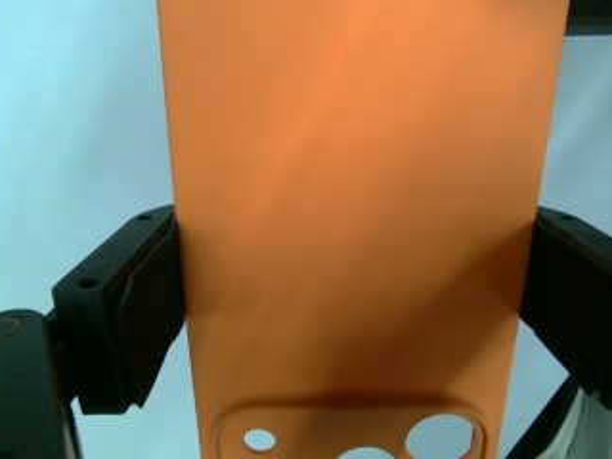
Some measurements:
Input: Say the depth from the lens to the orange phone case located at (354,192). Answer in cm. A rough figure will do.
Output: About 8 cm from the camera.
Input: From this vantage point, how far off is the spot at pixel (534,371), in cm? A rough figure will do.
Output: I'd say 24 cm.
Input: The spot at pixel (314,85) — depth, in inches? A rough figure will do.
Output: Its depth is about 3 in.
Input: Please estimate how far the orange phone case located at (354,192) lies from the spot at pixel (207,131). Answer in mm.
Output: It comes to 30 mm.
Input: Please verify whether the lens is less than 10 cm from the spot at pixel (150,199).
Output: nope
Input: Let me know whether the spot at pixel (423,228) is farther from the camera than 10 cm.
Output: nope
